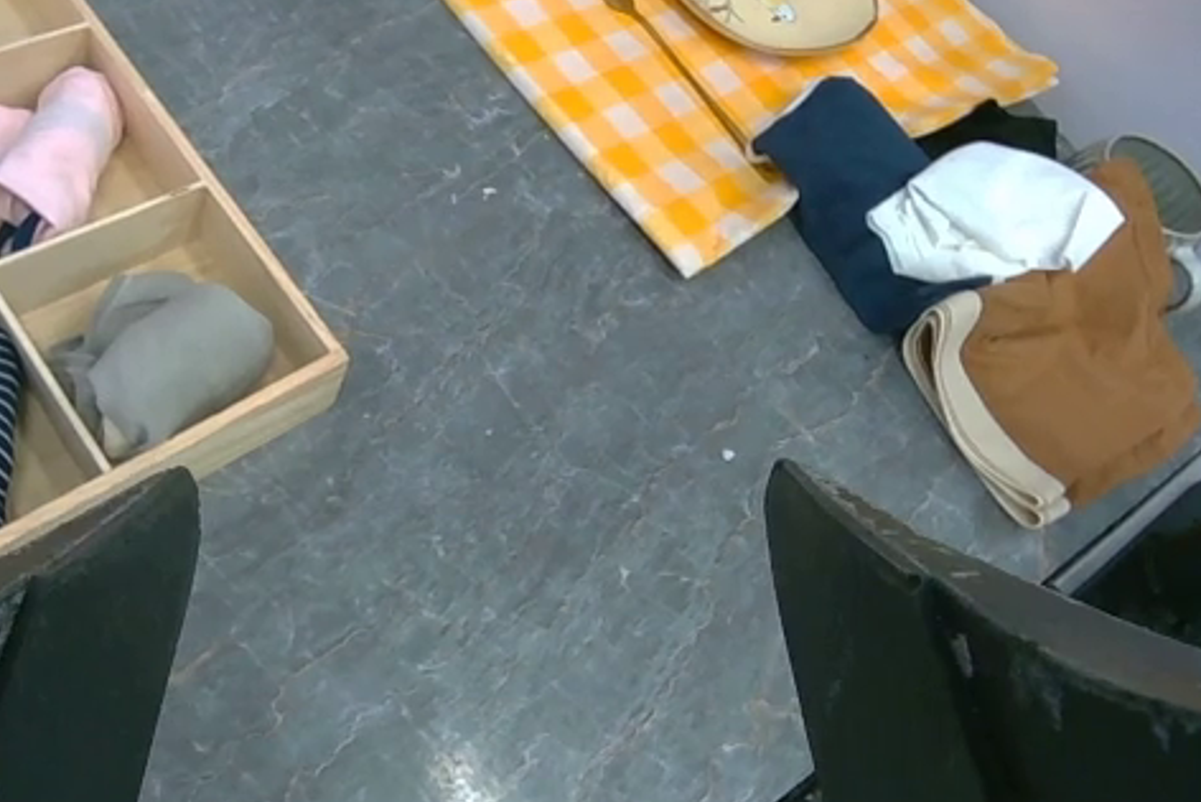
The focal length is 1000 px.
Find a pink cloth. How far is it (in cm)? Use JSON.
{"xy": [49, 154], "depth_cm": 45.7}
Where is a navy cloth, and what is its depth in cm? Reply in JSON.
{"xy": [840, 146], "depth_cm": 63.7}
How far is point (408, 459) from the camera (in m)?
0.488
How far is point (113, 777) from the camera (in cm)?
11.5
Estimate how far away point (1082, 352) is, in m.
0.637
